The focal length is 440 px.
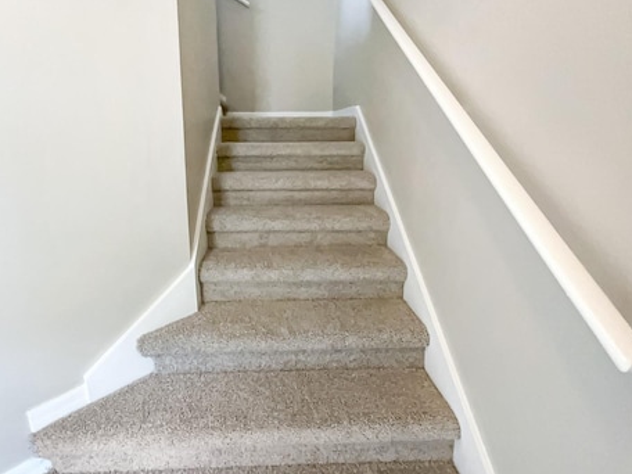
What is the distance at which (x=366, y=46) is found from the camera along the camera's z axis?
7.42ft

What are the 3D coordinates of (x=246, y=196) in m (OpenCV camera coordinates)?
(-0.34, -0.20, 2.09)

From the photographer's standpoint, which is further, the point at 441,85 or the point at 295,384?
the point at 295,384

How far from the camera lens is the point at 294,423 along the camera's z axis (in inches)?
51.2

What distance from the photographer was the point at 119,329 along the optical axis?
140 centimetres

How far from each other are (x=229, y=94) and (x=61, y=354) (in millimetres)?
2338

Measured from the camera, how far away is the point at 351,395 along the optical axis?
1.42 meters

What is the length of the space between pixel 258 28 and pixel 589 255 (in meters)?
2.85

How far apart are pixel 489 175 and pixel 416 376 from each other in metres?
0.82

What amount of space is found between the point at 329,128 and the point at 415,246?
3.67 feet

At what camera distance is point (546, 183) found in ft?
3.02

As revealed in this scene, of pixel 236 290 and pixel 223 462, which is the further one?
pixel 236 290

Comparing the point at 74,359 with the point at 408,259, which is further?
the point at 408,259

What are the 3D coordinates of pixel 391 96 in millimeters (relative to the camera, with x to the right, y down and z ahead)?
(321, -608, 1881)

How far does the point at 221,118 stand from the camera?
95.7 inches

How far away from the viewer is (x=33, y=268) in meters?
1.15

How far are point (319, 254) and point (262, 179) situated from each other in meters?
0.52

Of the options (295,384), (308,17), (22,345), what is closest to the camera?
(22,345)

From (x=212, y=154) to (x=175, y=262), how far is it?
0.79 metres

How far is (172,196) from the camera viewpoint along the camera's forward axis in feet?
4.63

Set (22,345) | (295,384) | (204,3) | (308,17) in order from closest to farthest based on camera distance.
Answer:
(22,345) < (295,384) < (204,3) < (308,17)

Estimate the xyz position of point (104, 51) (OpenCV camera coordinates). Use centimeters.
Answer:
(-59, -51, 115)

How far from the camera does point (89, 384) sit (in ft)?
4.42
